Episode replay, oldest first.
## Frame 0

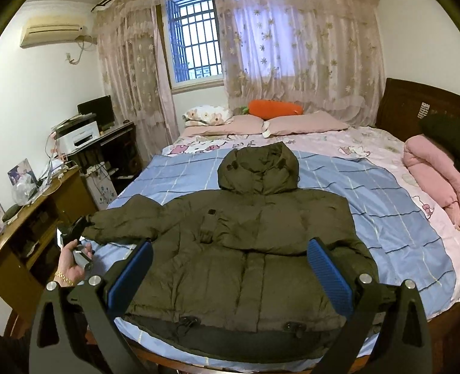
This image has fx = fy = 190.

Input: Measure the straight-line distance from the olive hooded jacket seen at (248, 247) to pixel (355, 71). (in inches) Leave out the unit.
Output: 75.4
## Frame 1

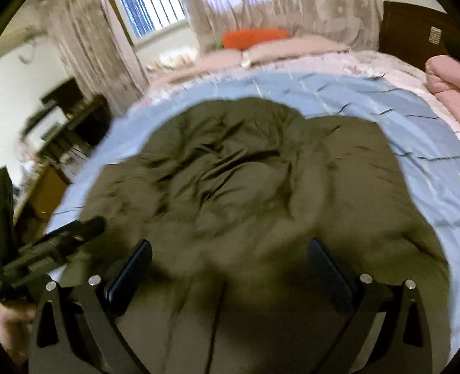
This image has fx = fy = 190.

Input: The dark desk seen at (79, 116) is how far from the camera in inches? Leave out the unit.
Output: 44.9
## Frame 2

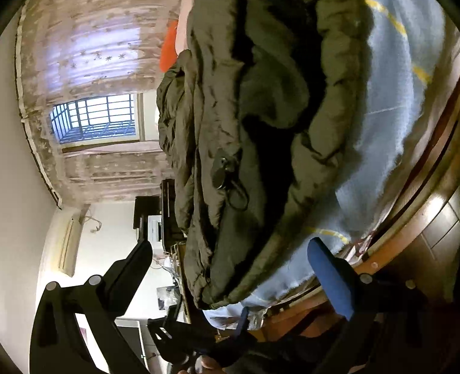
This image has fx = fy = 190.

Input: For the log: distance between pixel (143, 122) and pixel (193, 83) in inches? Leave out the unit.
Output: 69.7
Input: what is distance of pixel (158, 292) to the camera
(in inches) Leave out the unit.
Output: 63.5
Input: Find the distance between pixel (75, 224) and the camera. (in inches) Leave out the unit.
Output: 71.8
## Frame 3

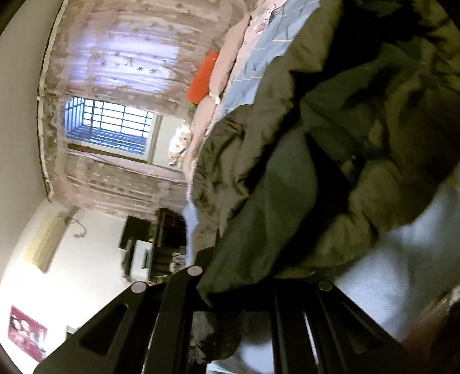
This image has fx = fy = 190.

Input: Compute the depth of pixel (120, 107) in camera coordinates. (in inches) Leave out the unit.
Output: 82.9
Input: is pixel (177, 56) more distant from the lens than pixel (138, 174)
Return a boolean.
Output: false
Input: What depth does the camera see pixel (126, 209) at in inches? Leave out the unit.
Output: 84.0
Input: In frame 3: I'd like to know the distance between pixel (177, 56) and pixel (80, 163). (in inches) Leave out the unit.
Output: 59.7
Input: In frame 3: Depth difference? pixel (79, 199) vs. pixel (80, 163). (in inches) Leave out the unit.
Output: 12.0
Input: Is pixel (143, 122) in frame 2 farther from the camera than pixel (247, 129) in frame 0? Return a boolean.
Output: true
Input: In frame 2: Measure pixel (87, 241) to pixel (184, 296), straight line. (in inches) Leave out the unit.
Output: 63.4
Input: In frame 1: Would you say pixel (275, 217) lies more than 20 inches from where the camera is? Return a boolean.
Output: false
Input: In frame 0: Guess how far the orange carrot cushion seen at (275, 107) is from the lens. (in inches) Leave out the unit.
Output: 59.3
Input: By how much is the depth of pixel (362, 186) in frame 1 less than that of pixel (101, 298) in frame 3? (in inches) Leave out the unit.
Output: 45.5
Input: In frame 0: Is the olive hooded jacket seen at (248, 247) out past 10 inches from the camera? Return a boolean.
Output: true
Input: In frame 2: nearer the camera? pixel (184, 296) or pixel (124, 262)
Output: pixel (124, 262)
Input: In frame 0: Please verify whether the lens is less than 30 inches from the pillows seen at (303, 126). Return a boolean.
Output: false
